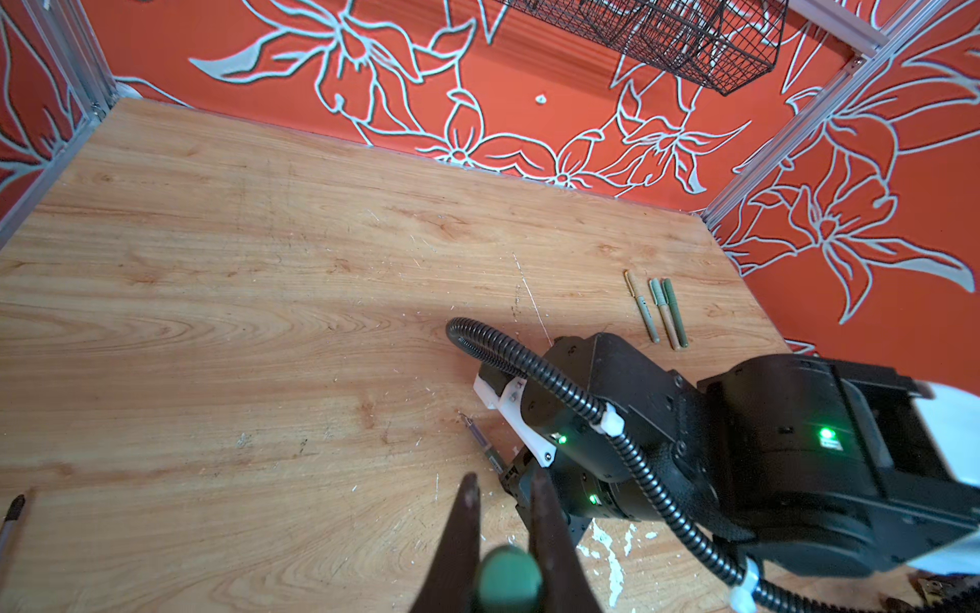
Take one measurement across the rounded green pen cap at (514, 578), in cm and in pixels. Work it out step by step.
Real span ~ 1.2 cm
Edges: (476, 578), (542, 578)
Span in the image = 542 - 476 = 66 px
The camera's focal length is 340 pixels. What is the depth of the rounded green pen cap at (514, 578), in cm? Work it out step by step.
Depth = focal length * real span / span in the image = 340 * 1.2 / 66 = 6.2 cm
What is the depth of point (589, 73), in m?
0.580
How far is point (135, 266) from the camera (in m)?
0.348
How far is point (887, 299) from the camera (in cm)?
61.4
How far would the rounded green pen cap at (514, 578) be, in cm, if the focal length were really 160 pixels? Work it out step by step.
Depth = focal length * real span / span in the image = 160 * 1.2 / 66 = 2.9 cm
